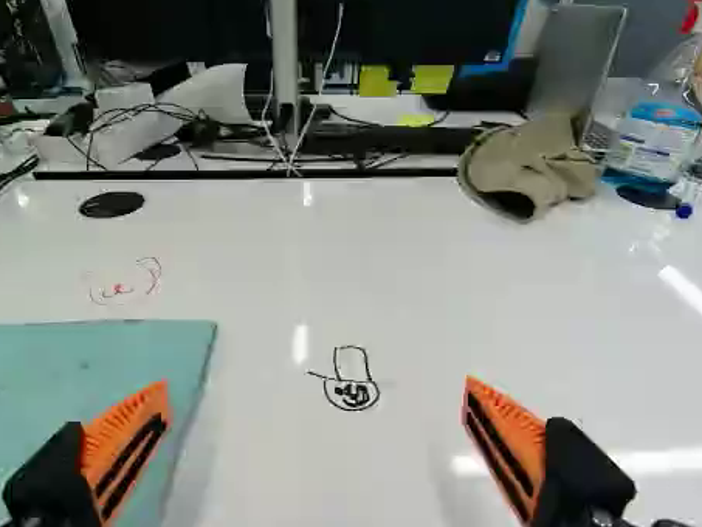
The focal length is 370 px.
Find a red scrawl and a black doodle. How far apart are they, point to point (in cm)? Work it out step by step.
Red scrawl: pixel (127, 282), depth ≈ 39.2 cm
Black doodle: pixel (351, 377), depth ≈ 30.0 cm
Offset in the image plane ≈ 24.3 cm
Depth offset = 39.2 − 30.0 = 9.2 cm
Straight-line distance = √(offset in the image plane² + depth offset²) = √(24.3² + 9.2²) = 26.0 cm
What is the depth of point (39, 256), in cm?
42.9
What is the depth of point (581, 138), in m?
0.65
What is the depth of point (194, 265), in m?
0.42
